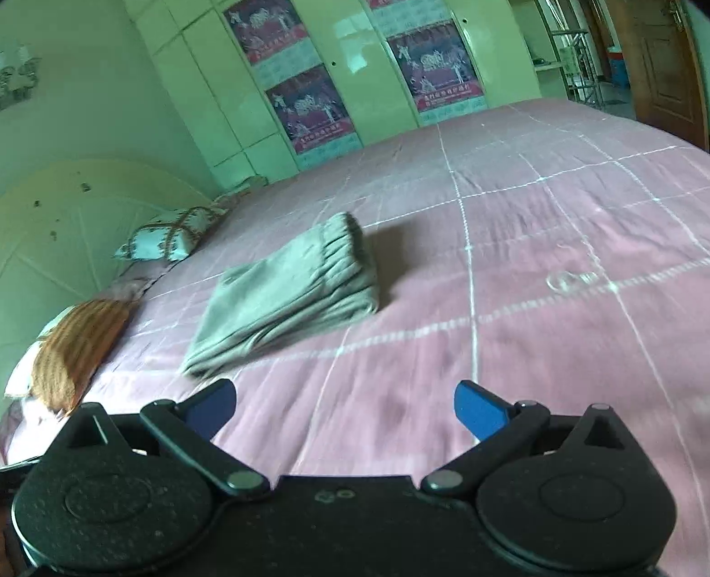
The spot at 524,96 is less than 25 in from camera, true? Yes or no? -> no
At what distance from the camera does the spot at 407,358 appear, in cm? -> approximately 32.1 cm
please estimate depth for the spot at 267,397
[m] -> approximately 0.356 m
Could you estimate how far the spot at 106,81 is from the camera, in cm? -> approximately 123.0 cm
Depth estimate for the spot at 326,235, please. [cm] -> approximately 50.4 cm
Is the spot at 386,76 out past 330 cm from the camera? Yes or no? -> no
